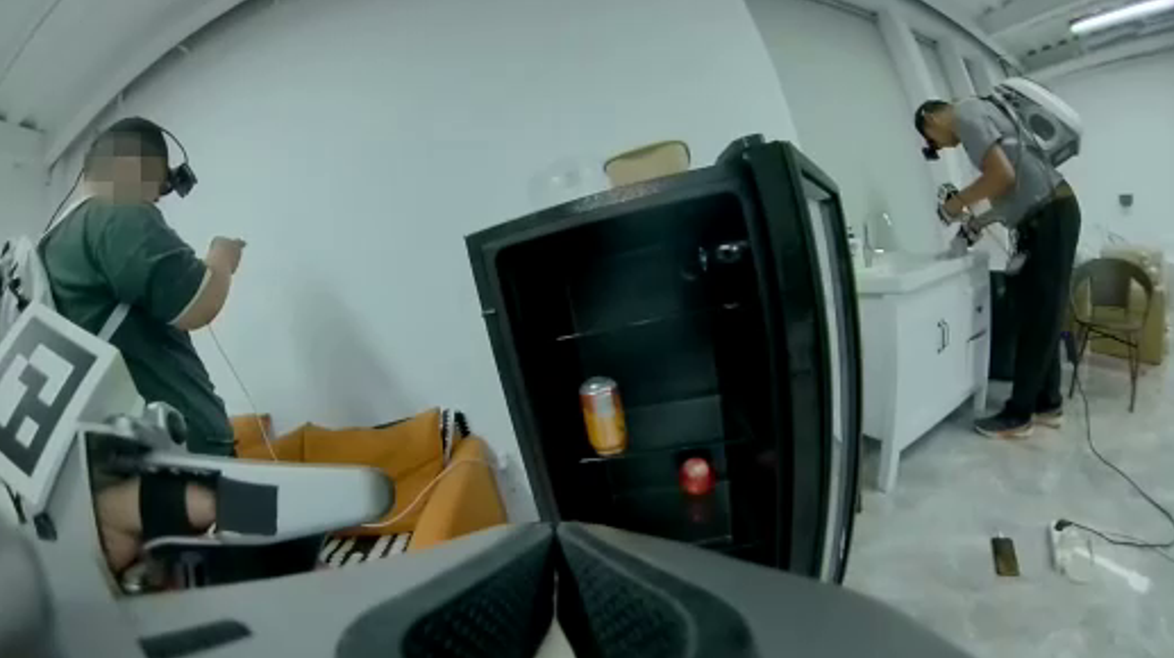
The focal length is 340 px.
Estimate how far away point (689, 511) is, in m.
0.726
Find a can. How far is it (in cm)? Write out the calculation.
Position in the image: (600, 400)
Edges: (596, 376), (611, 454)
Apparent size = sqrt((611 - 596)^2 + (454 - 376)^2) = 79 px
True size: about 12.9 cm
Depth = focal length * true size / apparent size = 340 * 12.9 / 79 = 55.5 cm
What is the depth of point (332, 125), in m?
1.019
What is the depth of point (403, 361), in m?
1.162
